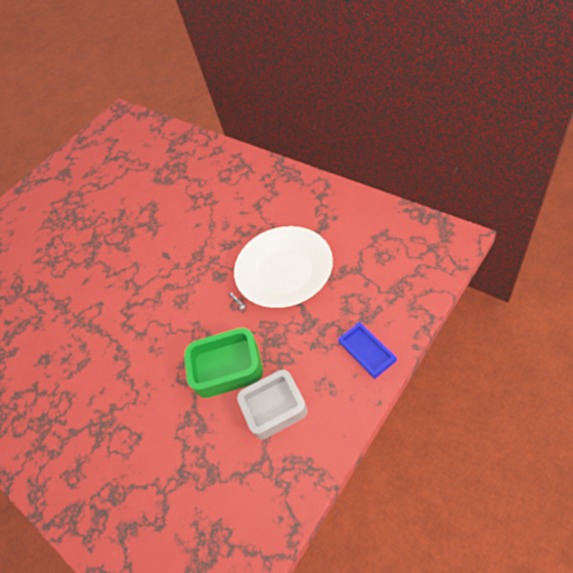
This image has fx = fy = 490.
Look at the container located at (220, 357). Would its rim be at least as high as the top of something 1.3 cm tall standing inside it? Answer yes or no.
yes
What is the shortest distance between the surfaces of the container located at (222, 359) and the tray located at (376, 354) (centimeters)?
11.8
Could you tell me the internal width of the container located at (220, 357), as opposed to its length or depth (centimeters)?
6.2
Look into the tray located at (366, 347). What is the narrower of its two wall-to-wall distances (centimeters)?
3.2
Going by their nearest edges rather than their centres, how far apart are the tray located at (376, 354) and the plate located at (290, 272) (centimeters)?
8.0
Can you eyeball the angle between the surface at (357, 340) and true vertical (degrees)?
89
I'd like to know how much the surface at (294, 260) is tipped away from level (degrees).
0
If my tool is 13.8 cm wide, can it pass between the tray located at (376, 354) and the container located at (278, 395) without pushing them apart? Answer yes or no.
no
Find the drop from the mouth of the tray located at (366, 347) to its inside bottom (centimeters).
0.8
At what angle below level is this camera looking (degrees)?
54
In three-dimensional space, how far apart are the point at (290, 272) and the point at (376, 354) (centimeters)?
20.4
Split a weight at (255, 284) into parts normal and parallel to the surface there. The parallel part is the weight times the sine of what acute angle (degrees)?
26
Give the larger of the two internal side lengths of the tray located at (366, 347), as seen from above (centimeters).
6.7
